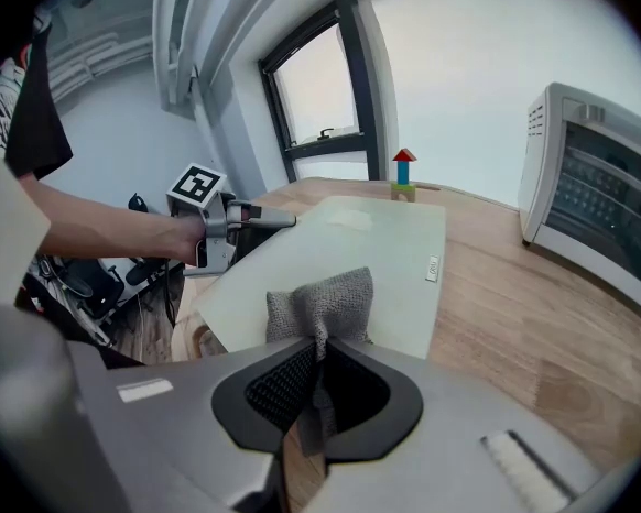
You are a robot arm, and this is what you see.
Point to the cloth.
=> (322,302)
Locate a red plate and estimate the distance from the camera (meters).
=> I don't see a red plate.
